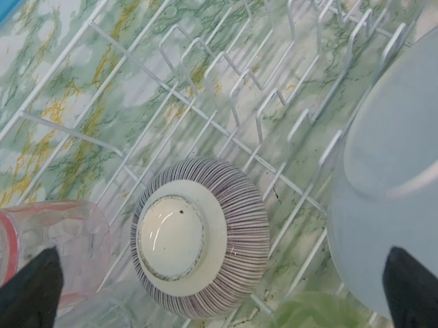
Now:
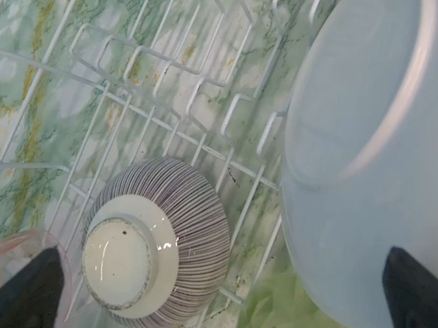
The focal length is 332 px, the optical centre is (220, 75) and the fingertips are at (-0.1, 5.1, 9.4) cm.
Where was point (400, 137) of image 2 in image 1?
out of view
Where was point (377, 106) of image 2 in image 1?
out of view
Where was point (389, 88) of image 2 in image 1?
out of view
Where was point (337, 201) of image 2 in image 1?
[389, 213]
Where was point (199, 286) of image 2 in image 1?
[239, 281]
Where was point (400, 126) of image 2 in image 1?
out of view
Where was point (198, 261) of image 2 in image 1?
[242, 256]
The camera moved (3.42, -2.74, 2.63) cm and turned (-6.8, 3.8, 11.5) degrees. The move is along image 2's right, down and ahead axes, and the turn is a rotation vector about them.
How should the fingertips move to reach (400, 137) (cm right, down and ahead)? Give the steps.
Match in image 1: out of view, so can't triangulate
Depth ≈ 11.5 cm
Right of the camera ≈ 6.2 cm
Down from the camera ≈ 2.0 cm
Offset = (right, down, depth) - fingertips = (6.2, 2.0, 11.5) - (-0.1, 5.1, 9.4) = (6.3, -3.1, 2.1) cm
Is that point where the fingertips would close? no
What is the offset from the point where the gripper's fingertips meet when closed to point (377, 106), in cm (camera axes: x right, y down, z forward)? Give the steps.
Match in image 1: out of view, so can't triangulate
Depth ≈ 12.7 cm
Right of the camera = (x - centre x) * depth / focal length = (377 - 220) * 12.7 / 332 = 6.0 cm
Down from the camera = (y - centre y) * depth / focal length = (106 - 75) * 12.7 / 332 = 1.2 cm
Offset = (right, down, depth) - fingertips = (6.0, 1.2, 12.7) - (-0.1, 5.1, 9.4) = (6.1, -3.9, 3.3) cm
Is that point where the fingertips would close? no
